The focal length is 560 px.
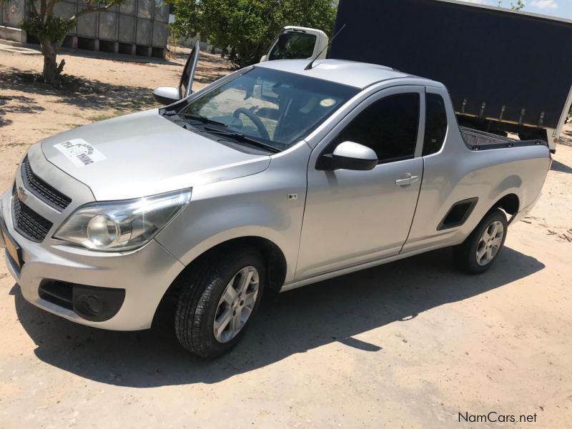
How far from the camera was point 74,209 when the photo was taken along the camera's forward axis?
2936 millimetres

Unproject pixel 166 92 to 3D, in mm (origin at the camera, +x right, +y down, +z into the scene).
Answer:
(-1047, -1065, 4898)

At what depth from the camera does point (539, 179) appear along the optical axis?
225 inches

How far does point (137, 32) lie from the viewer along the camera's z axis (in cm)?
2214

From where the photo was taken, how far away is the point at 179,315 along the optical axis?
126 inches

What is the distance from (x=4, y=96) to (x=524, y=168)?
9.26 m

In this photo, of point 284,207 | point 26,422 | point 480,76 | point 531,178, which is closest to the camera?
point 26,422

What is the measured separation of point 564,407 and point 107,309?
9.74 feet

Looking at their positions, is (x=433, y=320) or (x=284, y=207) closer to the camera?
(x=284, y=207)

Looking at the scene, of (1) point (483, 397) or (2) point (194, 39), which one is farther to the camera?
(2) point (194, 39)

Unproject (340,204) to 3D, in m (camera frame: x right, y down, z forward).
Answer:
(0.36, -0.07, 3.73)

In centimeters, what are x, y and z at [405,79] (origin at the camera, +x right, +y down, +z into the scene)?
(92, -104, 432)

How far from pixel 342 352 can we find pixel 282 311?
63cm

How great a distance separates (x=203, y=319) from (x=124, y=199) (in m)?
0.82

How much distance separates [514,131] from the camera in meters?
12.2

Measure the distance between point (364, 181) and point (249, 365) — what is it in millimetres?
1441

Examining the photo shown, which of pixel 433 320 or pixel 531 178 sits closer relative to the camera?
pixel 433 320

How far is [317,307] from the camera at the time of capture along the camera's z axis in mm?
4414

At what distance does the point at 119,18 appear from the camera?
21297 mm

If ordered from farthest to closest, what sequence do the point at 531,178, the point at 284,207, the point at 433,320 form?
the point at 531,178
the point at 433,320
the point at 284,207

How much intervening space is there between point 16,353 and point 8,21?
1876cm

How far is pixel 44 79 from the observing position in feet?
41.1

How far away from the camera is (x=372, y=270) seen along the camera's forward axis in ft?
17.5
